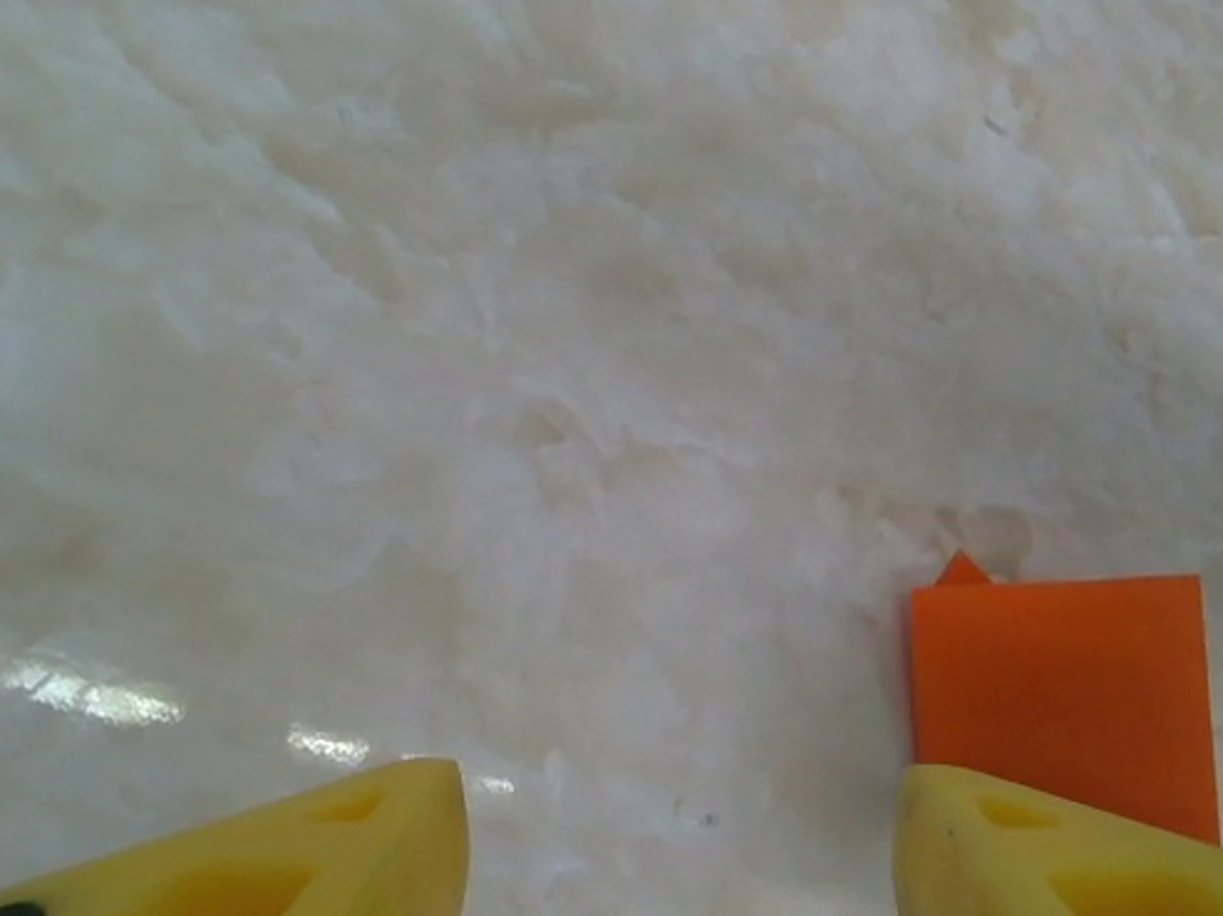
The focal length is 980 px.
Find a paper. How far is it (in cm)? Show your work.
Location: (1062, 691)
Edge pixels: (909, 683), (1208, 709)
Size in the image = √((1208 − 909)² + (709 − 683)²) = 300 px
Real size ≈ 7.5 cm
Depth = focal length × real size ÷ size in the image = 980 × 7.5 ÷ 300 = 24.5 cm
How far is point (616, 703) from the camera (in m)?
0.245
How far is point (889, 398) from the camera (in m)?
0.306
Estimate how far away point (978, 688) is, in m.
0.258
